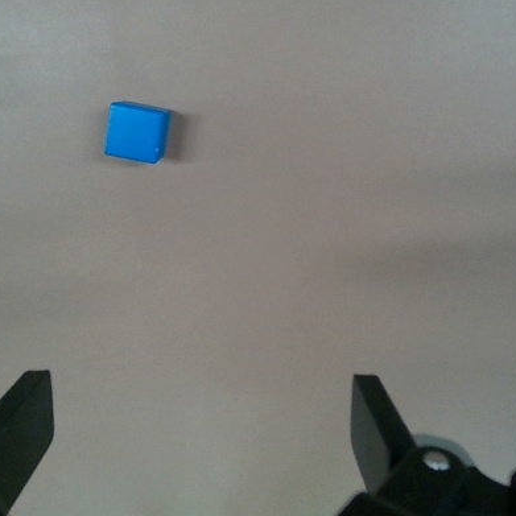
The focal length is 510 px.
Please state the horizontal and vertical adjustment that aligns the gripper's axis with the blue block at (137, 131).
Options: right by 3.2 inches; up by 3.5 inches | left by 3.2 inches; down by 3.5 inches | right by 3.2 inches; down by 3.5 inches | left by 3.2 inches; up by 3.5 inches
left by 3.2 inches; up by 3.5 inches
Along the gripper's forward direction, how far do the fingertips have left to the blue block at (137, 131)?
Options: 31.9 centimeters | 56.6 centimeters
31.9 centimeters
